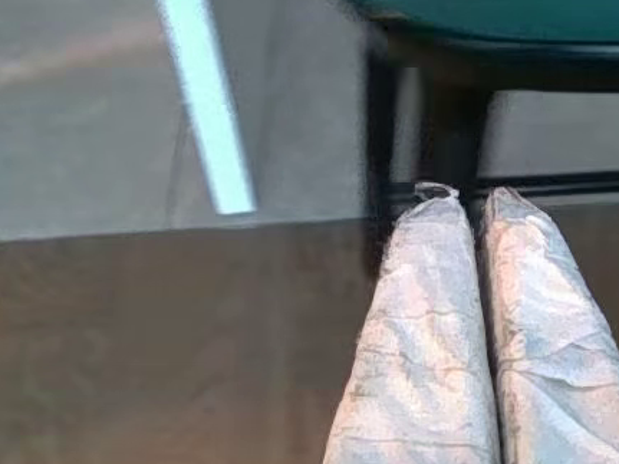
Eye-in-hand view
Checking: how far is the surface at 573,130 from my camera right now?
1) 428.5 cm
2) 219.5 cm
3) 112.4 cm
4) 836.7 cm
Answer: 3)
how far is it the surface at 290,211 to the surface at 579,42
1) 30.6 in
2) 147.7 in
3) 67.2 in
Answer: 1)
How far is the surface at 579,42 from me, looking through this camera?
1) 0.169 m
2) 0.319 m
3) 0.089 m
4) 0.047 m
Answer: 2)
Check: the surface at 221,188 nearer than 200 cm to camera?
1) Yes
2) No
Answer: 1)
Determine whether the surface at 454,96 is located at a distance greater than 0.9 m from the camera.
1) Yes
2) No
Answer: 2)
